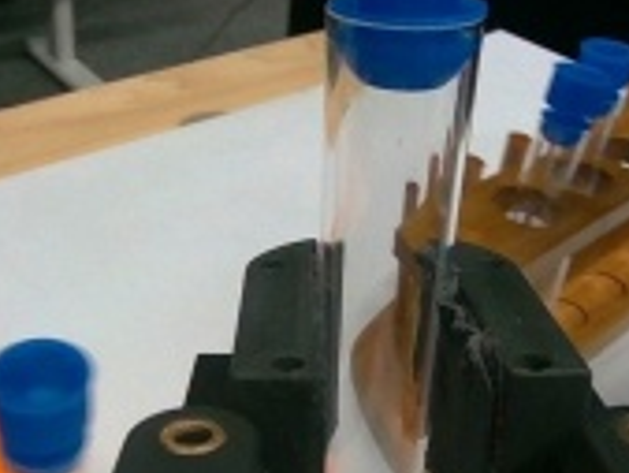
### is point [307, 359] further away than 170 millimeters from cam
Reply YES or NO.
NO

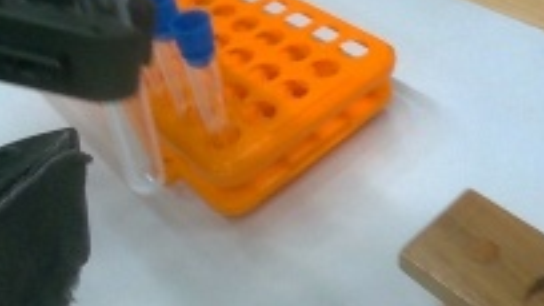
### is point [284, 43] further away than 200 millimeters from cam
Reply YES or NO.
YES

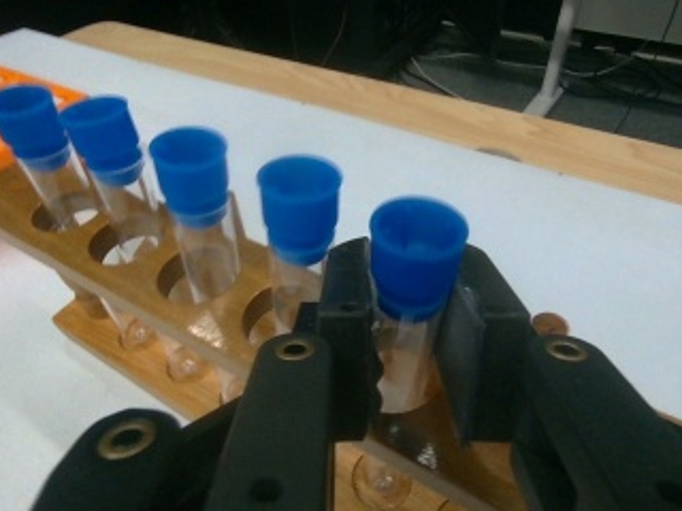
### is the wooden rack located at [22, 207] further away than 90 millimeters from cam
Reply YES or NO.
YES

